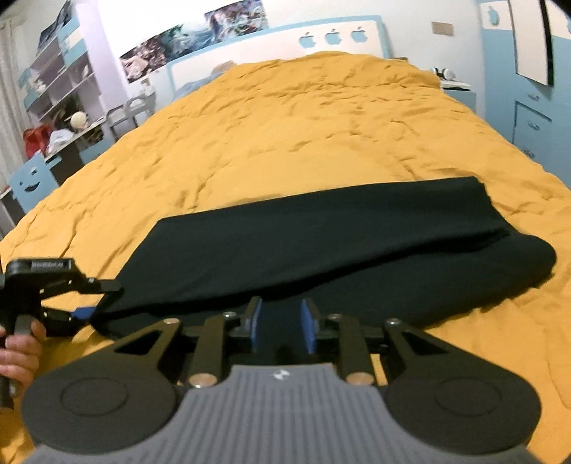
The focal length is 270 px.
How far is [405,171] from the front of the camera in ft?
1.12

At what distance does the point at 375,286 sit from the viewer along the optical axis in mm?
176

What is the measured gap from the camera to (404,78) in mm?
936

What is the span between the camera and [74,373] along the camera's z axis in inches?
1.93

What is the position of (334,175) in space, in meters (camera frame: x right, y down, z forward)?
(0.076, -0.092, 0.373)

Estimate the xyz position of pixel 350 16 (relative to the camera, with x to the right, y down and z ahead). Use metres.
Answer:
(0.446, -1.449, 1.242)

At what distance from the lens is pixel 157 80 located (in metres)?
1.71

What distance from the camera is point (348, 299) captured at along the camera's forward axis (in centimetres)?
17.1

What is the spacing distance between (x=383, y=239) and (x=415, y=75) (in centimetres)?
115.1

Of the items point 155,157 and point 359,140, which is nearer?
point 359,140

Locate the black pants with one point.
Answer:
[321, 235]

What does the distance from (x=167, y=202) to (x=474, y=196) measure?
470 mm

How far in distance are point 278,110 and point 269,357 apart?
865 millimetres

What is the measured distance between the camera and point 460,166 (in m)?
0.32

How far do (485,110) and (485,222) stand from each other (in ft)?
6.73

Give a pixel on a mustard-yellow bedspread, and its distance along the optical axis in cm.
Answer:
(286, 125), 66.8 cm

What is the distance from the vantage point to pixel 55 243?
470mm

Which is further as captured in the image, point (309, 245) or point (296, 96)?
point (296, 96)

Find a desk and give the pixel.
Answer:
(60,99)

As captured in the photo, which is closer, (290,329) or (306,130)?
(290,329)

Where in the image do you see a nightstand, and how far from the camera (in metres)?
(460,93), 1.093 metres
